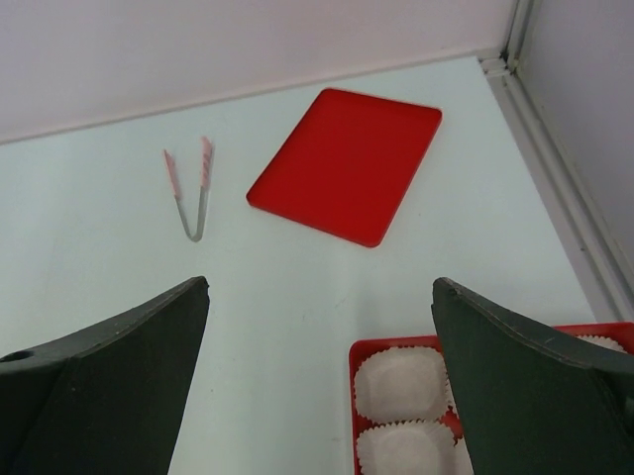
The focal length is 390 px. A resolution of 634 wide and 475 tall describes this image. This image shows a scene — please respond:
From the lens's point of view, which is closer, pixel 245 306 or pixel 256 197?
pixel 245 306

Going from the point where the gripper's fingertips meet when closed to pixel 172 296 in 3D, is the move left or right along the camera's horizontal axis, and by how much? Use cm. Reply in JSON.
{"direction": "left", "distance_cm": 4.4}

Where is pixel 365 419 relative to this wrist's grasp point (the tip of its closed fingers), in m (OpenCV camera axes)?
(0.042, 0.149, 0.208)

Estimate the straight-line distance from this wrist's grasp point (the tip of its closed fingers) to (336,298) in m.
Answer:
0.292

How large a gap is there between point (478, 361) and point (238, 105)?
0.631m

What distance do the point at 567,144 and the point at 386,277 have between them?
0.318 metres

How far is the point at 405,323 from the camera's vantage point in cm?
40.8

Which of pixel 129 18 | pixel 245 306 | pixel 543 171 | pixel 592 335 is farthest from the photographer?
pixel 129 18

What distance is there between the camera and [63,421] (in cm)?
6.7

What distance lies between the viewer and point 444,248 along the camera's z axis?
0.444 meters

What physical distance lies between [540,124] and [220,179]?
466mm

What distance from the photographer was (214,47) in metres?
0.608

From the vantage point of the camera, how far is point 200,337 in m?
0.141

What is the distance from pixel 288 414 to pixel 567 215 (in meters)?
0.382

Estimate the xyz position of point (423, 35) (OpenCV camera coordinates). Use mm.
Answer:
(161, -324, 607)

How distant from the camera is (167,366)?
11.0cm

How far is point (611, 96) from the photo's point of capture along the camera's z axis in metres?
0.421

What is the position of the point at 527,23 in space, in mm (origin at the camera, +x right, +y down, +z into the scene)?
(310, -326, 575)

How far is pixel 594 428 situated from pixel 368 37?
64.8 centimetres

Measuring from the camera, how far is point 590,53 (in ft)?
1.459

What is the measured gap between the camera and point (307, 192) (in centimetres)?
52.1

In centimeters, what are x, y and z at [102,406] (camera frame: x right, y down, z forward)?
(-4.5, 3.4, 7.9)

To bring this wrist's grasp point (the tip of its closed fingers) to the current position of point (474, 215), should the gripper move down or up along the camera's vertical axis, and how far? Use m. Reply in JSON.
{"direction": "up", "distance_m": 0.047}

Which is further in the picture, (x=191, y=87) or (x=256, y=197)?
(x=191, y=87)

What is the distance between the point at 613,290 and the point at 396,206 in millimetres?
243

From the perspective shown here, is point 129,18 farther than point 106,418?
Yes

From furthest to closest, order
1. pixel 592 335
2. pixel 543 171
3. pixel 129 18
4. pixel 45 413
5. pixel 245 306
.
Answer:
pixel 129 18 > pixel 543 171 > pixel 245 306 > pixel 592 335 > pixel 45 413
